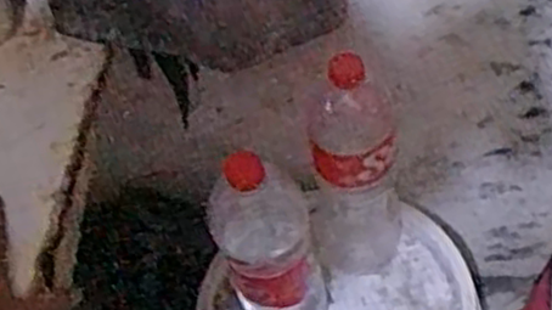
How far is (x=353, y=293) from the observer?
100.7 cm

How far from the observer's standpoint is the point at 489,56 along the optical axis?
0.862 m

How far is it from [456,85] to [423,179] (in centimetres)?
18.2

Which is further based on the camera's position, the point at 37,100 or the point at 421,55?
the point at 421,55

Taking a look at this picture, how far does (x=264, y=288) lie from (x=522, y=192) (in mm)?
391

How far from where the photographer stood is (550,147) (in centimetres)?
98.5

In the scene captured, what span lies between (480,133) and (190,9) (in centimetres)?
37.5

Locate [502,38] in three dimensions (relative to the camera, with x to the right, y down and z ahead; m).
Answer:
(0.219, -0.113, 0.838)

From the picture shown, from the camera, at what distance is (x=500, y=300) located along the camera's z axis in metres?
1.260

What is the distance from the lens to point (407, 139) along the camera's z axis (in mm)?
993

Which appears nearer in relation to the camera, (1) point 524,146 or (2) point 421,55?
(2) point 421,55

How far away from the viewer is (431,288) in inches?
39.01

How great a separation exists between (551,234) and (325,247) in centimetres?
34.5

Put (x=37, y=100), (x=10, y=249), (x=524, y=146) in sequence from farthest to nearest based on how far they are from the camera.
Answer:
(x=524, y=146) > (x=37, y=100) > (x=10, y=249)

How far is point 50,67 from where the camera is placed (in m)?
0.777

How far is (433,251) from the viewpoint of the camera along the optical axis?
1018 mm

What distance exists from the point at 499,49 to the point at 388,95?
0.435 feet

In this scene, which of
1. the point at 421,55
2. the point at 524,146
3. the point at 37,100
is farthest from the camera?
the point at 524,146

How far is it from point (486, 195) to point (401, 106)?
0.217 metres

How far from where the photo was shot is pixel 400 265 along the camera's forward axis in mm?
1013

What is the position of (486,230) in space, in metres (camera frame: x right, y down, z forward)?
(0.282, 0.101, 1.168)

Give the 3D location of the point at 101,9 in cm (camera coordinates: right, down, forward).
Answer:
(-15.0, -12.6, 77.6)

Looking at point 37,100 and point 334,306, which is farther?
point 334,306
